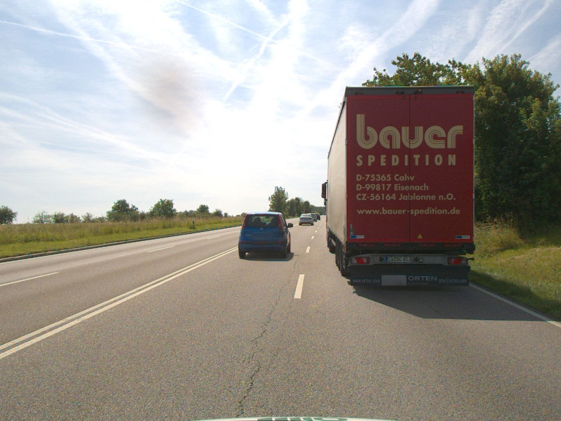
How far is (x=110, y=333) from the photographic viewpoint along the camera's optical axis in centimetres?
734

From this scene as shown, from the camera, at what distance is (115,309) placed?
9.07 metres

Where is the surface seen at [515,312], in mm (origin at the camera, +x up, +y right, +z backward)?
(-1528, 3714, -9003)

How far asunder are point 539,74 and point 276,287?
638 inches

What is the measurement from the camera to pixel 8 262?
18.2m

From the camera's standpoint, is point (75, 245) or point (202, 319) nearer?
point (202, 319)

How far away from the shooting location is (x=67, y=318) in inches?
333

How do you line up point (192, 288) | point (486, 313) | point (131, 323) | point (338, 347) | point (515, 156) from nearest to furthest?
point (338, 347), point (131, 323), point (486, 313), point (192, 288), point (515, 156)

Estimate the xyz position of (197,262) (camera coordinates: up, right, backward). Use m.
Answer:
(-1.55, -2.59, -17.68)

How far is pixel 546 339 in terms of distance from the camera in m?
7.06

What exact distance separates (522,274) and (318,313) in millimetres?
6772

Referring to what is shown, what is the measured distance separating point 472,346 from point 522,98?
1806 cm

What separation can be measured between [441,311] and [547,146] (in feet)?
44.7

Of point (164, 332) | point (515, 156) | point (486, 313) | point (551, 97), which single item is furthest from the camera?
point (551, 97)

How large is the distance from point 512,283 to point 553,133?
34.1 ft

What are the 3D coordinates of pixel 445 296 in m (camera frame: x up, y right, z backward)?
(-1.53, 3.07, -10.61)

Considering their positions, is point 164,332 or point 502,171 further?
point 502,171

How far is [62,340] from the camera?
6934 mm

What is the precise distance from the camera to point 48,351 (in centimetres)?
638

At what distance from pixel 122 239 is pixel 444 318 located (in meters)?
24.1

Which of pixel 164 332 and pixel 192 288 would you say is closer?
pixel 164 332

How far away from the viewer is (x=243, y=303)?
32.0ft

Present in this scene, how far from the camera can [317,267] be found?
637 inches
